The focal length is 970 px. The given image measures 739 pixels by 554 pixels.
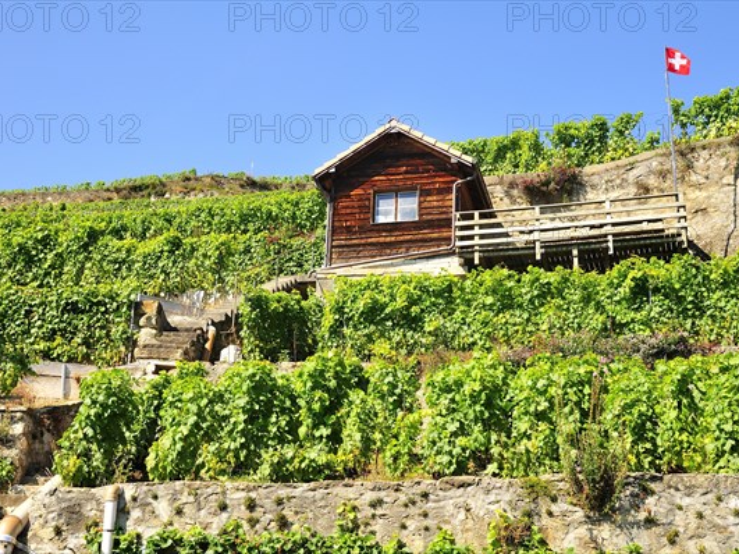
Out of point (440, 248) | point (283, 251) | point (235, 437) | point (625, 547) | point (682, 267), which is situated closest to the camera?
point (625, 547)

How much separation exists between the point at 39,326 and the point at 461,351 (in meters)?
11.1

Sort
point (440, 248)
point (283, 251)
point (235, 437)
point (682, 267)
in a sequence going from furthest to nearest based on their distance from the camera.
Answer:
point (283, 251) > point (440, 248) > point (682, 267) > point (235, 437)

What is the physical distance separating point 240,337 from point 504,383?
36.1ft

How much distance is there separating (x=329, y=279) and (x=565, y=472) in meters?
15.3

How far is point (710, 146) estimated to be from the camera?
35345 millimetres

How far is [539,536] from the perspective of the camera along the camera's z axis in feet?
44.3

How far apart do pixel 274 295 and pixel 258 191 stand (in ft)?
110

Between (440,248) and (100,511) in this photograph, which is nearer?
(100,511)

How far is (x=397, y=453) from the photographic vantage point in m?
15.4

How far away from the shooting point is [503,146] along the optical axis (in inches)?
1965

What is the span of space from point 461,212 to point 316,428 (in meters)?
13.7

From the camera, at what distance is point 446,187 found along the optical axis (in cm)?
2922

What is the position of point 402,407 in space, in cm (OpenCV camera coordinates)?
(58, 224, 1663)

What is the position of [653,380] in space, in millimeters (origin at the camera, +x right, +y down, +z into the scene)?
(4394, 1605, 14960)

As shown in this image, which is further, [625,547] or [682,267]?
[682,267]

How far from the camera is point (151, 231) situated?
39830mm

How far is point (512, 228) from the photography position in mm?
27599

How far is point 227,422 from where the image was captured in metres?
15.8

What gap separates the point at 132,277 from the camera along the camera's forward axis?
31711 millimetres

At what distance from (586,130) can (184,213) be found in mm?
20387

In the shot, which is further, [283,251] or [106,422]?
[283,251]

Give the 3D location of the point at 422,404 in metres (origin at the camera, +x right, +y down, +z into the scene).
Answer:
(1.00, 2.42, 18.35)
